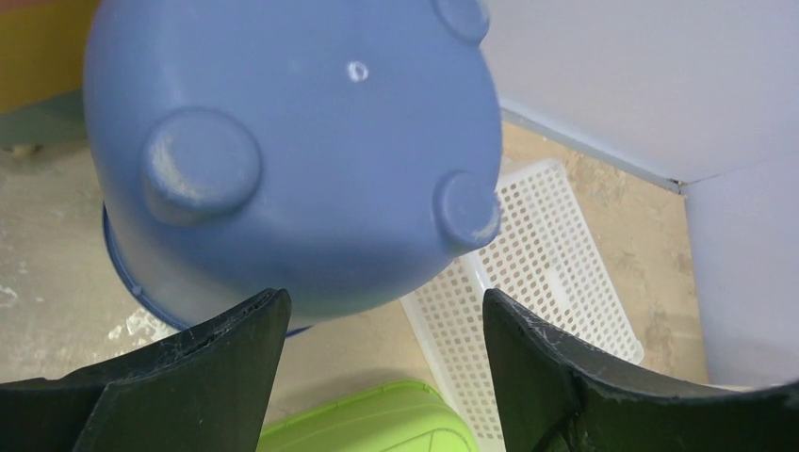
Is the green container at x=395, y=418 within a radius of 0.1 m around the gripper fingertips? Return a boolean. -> False
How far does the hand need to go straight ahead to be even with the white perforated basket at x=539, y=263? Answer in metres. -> 0.188 m
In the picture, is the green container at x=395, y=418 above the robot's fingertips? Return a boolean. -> False
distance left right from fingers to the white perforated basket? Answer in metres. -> 0.154 m right
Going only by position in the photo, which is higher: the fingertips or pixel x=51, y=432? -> The fingertips
